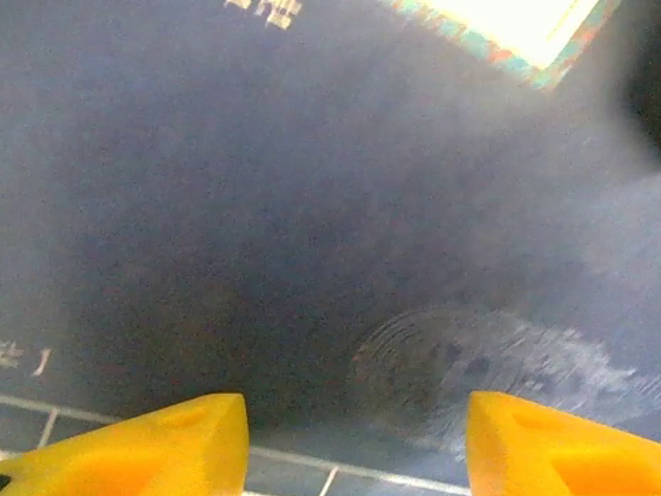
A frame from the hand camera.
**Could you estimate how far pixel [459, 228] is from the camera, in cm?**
It's 8.3 centimeters away.

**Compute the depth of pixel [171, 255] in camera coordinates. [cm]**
Maybe 7.9 centimeters.

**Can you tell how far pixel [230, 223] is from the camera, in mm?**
Estimated at 78 millimeters.

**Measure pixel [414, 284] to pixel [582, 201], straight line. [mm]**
It's about 28 millimeters.

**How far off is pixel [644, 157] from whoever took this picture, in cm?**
About 8.0 centimeters from the camera.

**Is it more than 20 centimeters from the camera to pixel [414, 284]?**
No

